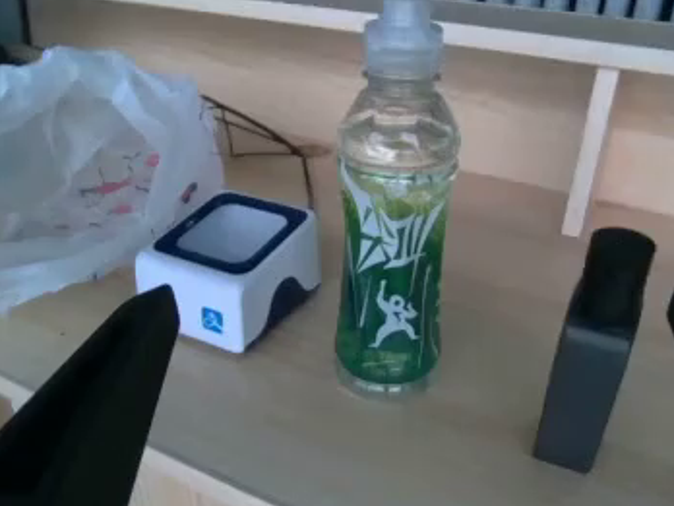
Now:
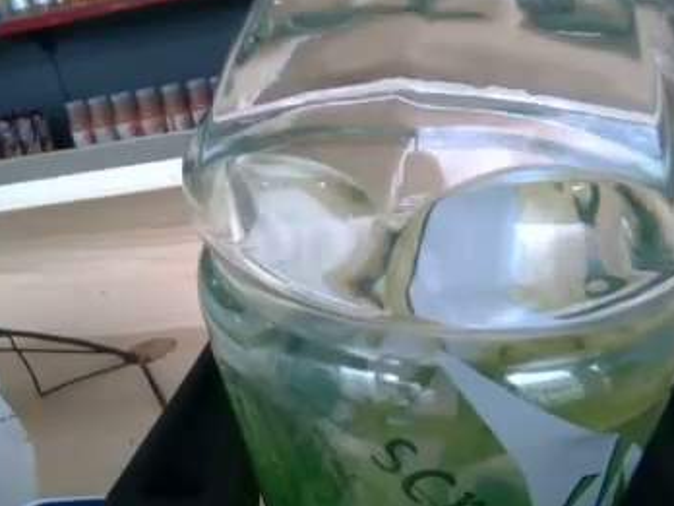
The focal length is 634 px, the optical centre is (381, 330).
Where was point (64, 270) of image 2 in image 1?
[272, 74]
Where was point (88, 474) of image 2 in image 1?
hidden
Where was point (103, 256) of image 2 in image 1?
[301, 72]
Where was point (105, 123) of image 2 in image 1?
out of view
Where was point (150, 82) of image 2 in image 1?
out of view
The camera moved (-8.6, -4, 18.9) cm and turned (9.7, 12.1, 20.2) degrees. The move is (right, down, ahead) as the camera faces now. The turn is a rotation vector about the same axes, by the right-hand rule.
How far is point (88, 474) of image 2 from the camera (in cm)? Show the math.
Match in image 1: hidden, so can't triangulate
Depth ≈ 43.2 cm
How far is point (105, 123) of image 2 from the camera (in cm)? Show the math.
Match in image 1: out of view, so can't triangulate
Depth ≈ 180.2 cm
